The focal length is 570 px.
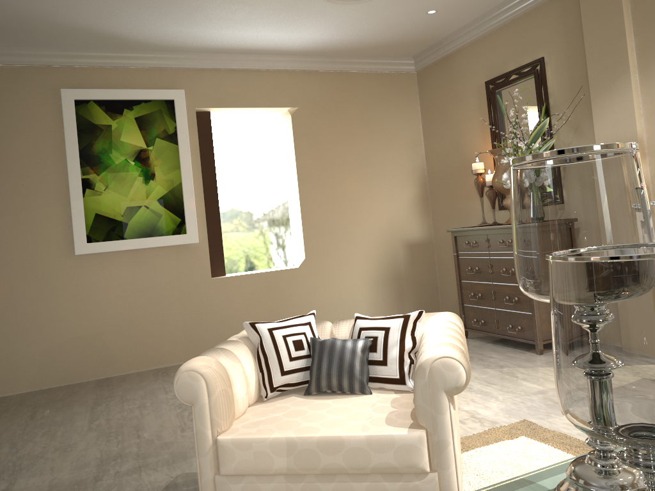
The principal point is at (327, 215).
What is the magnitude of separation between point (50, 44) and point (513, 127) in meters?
3.18

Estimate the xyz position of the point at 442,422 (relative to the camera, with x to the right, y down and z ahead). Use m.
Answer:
(0.30, 0.54, 1.47)

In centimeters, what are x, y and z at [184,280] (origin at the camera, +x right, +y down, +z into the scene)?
(-109, 50, 431)

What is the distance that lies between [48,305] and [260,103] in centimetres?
219

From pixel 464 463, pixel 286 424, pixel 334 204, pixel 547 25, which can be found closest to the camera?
pixel 286 424

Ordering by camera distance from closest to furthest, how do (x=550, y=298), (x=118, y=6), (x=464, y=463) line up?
(x=550, y=298) → (x=464, y=463) → (x=118, y=6)

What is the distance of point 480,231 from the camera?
153 inches

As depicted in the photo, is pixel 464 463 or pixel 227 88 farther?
pixel 227 88

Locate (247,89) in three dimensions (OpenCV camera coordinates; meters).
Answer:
(-0.65, -1.02, 4.60)

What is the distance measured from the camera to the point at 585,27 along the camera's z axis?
3.43 metres

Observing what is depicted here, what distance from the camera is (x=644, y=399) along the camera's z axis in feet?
2.47

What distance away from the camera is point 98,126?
4.10 m

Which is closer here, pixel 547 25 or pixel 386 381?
pixel 386 381

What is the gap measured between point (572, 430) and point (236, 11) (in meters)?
3.05

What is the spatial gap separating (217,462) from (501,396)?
1.65 metres

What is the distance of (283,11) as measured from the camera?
3.79 m

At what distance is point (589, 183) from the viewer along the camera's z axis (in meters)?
1.00

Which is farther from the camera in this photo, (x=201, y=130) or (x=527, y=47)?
(x=201, y=130)

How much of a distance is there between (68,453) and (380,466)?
175 centimetres

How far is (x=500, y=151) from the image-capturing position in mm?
3881

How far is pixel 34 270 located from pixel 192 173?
1.28 meters

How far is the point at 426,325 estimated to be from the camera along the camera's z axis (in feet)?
6.46

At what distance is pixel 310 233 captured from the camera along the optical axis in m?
4.73
